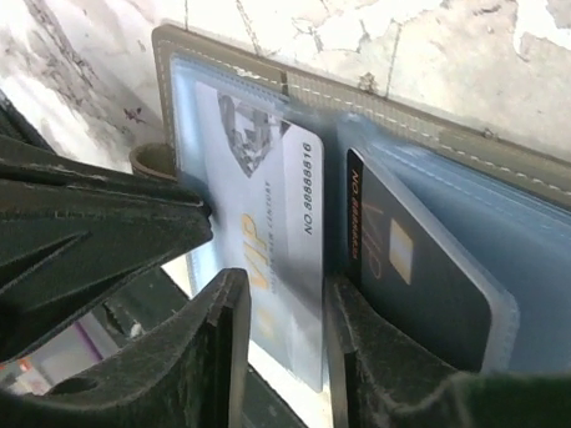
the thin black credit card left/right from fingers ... 3 cm to the right
